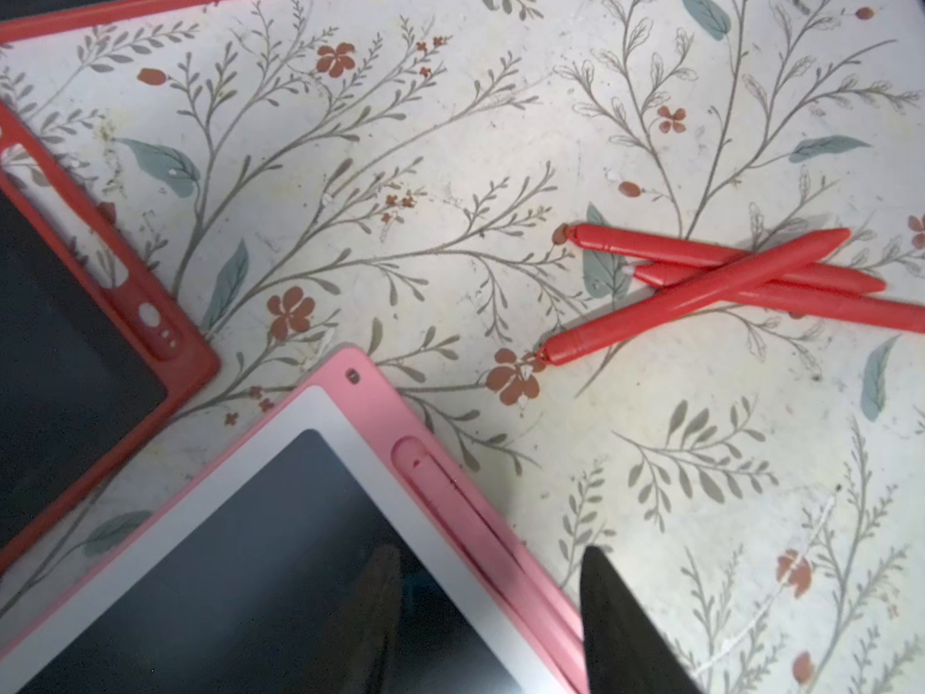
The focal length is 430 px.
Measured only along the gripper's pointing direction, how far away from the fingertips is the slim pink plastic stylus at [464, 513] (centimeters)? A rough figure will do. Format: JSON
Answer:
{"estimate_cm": 3}
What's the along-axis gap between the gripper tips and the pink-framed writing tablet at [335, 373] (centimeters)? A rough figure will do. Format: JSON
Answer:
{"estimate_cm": 5}
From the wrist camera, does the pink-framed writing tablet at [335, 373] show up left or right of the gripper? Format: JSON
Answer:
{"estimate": "left"}
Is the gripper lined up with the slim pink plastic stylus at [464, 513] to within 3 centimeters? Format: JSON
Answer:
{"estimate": true}
